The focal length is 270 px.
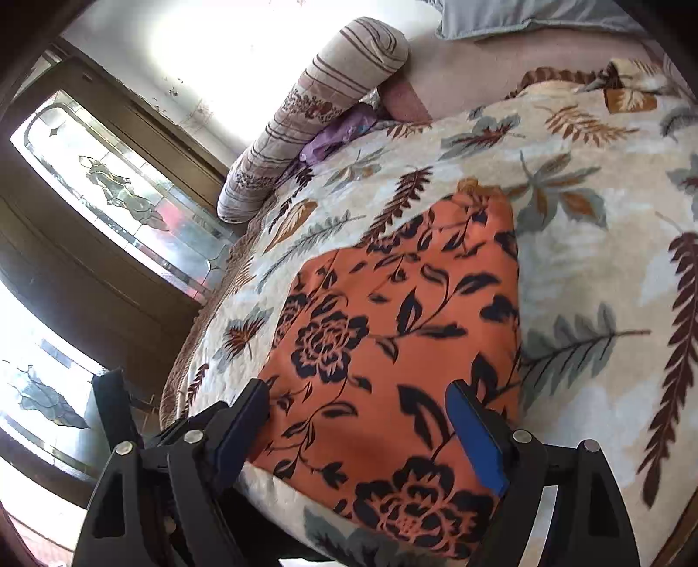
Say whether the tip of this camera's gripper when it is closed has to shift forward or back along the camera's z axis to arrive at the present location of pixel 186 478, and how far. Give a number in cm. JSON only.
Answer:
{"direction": "back", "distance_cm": 7.9}

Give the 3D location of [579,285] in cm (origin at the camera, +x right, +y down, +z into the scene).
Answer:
(17.8, -1.8, 15.6)

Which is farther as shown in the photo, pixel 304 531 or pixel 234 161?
pixel 234 161

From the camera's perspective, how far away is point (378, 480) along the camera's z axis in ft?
0.46

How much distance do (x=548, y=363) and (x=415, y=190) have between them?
0.30 meters

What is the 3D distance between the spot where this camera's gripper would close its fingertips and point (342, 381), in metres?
0.07

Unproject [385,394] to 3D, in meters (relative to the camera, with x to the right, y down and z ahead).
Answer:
(0.021, 0.057, 0.166)

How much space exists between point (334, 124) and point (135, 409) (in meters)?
1.15

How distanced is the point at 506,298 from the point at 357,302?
0.413 feet

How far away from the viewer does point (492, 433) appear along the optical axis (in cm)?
7.3

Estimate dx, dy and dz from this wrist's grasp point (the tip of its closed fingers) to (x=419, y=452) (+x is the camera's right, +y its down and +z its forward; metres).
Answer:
(0.037, 0.047, 0.007)

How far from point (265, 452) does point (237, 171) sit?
2.267 ft

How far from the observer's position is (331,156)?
0.59m

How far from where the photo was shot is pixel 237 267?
656mm

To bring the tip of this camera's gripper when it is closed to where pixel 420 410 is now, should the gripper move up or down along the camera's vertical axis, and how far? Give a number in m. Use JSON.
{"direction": "down", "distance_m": 0.025}

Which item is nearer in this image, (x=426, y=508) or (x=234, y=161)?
(x=426, y=508)

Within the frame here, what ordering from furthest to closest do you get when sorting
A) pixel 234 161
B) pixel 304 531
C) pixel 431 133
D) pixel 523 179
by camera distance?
pixel 234 161
pixel 431 133
pixel 523 179
pixel 304 531

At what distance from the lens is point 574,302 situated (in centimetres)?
15.4

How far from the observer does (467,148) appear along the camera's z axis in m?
0.34

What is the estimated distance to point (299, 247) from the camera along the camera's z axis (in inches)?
18.41

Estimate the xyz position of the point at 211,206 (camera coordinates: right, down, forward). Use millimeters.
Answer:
(-635, -446, 1013)

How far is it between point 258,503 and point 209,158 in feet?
4.24

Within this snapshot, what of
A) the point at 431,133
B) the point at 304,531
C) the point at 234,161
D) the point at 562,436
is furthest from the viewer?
the point at 234,161

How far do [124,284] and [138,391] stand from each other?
0.41 m

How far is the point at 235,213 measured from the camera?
0.79 meters

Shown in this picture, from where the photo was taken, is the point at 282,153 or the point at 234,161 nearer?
the point at 282,153

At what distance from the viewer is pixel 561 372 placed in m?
0.14
